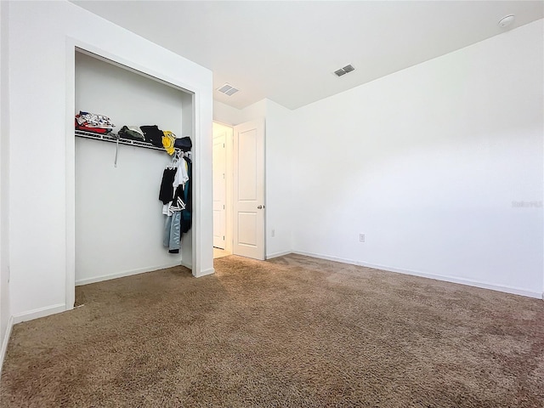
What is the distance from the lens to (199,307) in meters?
2.08

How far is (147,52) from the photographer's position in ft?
8.43

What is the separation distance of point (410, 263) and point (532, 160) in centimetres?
160

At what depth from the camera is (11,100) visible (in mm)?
1771

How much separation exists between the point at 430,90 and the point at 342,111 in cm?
117

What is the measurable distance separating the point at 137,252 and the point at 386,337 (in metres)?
2.95

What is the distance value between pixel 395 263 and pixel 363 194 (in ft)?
3.44

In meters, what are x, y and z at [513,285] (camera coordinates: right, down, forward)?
(2.44, 0.82, 2.43)

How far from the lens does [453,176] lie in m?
2.79

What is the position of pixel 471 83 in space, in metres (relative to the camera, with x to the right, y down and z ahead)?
(2.23, -1.34, 2.68)

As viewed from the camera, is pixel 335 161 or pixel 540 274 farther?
pixel 335 161

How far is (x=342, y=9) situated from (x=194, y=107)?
1868 mm

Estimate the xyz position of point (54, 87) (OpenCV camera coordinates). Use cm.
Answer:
(-176, -95, 195)

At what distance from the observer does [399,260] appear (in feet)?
10.5

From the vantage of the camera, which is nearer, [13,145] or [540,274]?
[13,145]

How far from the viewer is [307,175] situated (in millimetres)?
4254

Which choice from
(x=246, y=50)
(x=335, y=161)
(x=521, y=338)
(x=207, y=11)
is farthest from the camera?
(x=335, y=161)

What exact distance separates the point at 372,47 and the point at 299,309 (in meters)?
2.90

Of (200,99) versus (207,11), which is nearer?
(207,11)

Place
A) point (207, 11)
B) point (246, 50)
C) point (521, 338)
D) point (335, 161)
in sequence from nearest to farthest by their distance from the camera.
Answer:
1. point (521, 338)
2. point (207, 11)
3. point (246, 50)
4. point (335, 161)

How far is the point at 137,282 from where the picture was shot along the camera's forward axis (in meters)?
2.74

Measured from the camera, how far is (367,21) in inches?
92.0

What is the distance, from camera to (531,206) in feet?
7.72
